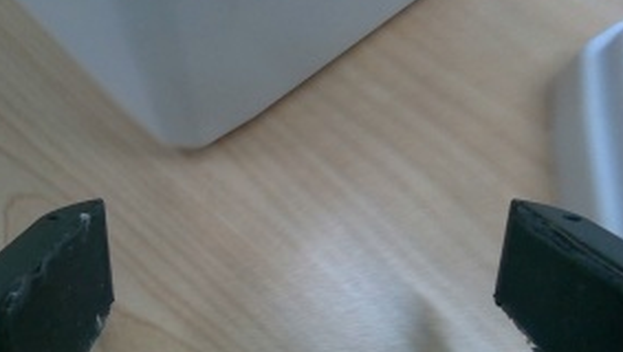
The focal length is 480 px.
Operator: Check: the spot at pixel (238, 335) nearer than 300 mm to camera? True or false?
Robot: True
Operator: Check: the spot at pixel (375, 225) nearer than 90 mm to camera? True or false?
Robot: False
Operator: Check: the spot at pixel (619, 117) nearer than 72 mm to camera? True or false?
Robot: False
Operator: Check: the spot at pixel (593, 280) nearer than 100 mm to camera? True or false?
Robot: True
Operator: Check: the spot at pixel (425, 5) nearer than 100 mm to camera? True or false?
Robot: False
